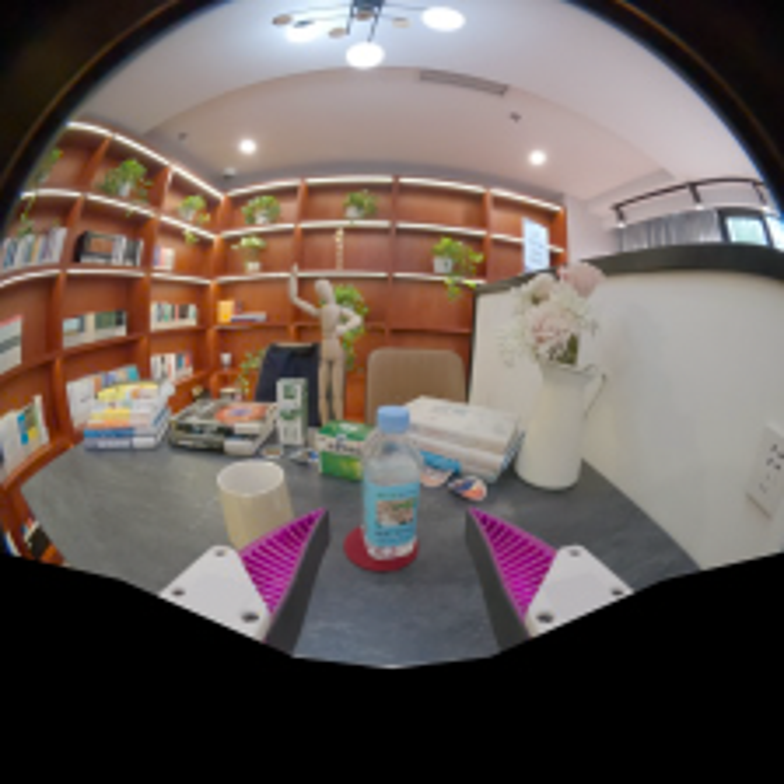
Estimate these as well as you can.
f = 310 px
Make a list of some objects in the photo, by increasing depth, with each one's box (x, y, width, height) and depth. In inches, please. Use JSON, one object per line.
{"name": "white mug", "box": [217, 462, 77, 88], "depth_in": 10.5}
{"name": "plastic water bottle", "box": [364, 406, 60, 154], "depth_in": 10.6}
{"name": "red round coaster", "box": [343, 528, 73, 42], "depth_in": 12.4}
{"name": "pink flower bouquet", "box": [500, 262, 102, 102], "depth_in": 14.9}
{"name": "white pitcher vase", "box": [514, 360, 84, 130], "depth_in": 17.1}
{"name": "green box", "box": [315, 420, 59, 60], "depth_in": 18.5}
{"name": "book", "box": [406, 396, 112, 59], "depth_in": 21.0}
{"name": "wooden mannequin figure", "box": [290, 266, 74, 158], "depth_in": 21.0}
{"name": "white green box", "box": [276, 378, 32, 66], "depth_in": 22.4}
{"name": "beige chair", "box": [364, 346, 102, 78], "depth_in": 46.1}
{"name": "green potted plant", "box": [178, 196, 32, 49], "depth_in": 65.0}
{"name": "green potted plant", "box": [242, 196, 38, 28], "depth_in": 80.0}
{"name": "green potted plant", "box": [231, 234, 35, 39], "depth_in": 83.5}
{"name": "green potted plant", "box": [343, 189, 35, 31], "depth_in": 83.7}
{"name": "green potted plant", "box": [434, 238, 49, 63], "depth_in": 86.5}
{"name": "green potted plant", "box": [332, 284, 36, 87], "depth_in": 87.5}
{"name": "green potted plant", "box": [238, 346, 28, 53], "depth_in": 92.9}

